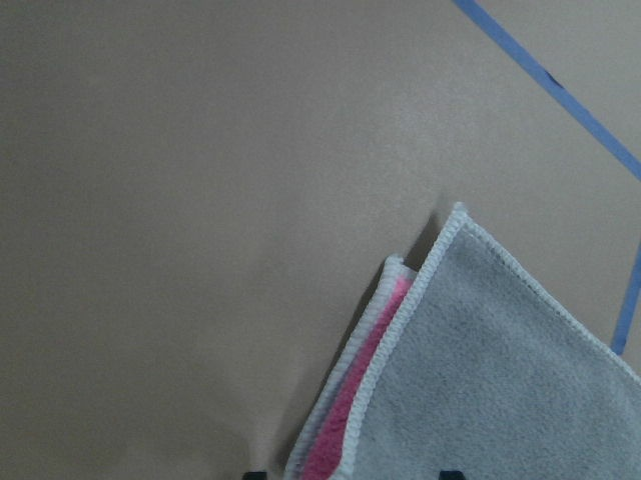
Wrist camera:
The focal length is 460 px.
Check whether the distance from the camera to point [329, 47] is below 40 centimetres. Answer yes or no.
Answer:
Yes.
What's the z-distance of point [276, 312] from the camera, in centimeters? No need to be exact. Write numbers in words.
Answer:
Seventeen centimetres.
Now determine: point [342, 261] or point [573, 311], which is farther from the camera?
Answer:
Point [573, 311].
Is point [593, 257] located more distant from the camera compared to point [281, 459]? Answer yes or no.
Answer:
Yes.
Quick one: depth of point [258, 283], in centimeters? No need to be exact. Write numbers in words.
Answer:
Seventeen centimetres.
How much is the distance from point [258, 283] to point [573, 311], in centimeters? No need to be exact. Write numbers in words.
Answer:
Sixteen centimetres.
